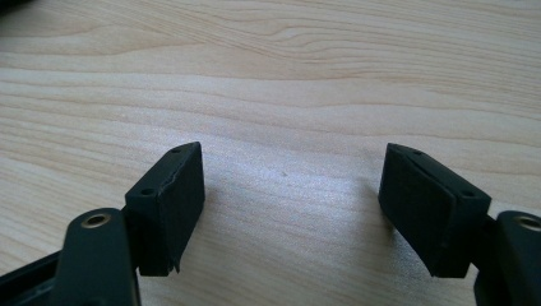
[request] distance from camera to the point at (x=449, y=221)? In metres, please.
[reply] 0.063 m
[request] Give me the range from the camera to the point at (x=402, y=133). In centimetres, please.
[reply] 11.9 cm
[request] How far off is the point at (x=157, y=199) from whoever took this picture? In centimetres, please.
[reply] 6.0 cm
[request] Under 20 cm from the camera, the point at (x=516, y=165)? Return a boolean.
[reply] true
